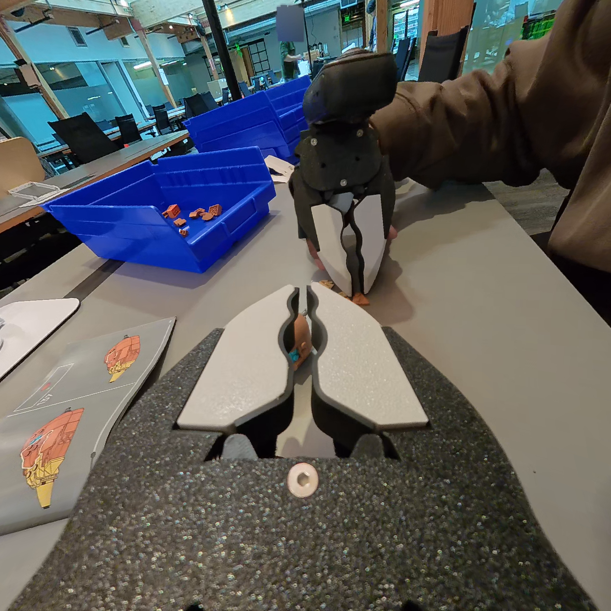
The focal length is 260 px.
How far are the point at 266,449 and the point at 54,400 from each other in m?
0.200

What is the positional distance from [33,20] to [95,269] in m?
8.250

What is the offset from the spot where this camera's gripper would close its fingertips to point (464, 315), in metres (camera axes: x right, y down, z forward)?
(0.136, 0.018, 0.075)

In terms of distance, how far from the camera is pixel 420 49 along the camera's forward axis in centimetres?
126.9

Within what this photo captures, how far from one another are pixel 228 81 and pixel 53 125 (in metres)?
2.006

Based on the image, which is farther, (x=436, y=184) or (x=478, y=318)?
(x=436, y=184)

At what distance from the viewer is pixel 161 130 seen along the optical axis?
16.048ft

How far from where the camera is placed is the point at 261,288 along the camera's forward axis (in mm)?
305

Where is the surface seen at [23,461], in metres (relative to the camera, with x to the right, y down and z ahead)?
(-0.186, 0.103, 0.170)

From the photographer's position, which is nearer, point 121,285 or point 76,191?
point 121,285

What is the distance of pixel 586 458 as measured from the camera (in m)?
0.137

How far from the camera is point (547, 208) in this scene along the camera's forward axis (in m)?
1.536

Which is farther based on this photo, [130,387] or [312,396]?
[130,387]

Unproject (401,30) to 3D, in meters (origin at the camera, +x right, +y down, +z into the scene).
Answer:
(1.678, -4.801, 4.469)

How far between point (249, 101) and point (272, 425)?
690mm

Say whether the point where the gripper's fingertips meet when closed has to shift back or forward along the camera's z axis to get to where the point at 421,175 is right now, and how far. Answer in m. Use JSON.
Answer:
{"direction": "forward", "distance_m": 0.180}

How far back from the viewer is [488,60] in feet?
12.046

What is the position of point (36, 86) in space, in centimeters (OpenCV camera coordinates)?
(-413.5, -335.8, 393.5)

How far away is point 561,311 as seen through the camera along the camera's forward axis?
0.204 metres

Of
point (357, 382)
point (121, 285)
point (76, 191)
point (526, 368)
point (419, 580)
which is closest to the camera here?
point (419, 580)

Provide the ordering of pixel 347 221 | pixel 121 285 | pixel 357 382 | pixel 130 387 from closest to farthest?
1. pixel 357 382
2. pixel 130 387
3. pixel 347 221
4. pixel 121 285

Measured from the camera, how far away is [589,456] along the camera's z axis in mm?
137

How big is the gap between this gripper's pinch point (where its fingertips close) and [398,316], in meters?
0.125

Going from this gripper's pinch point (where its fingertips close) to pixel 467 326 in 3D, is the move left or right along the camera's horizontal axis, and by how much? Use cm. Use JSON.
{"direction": "right", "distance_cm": 13.4}

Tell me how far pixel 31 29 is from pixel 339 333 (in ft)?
28.482

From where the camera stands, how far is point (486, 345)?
196 mm
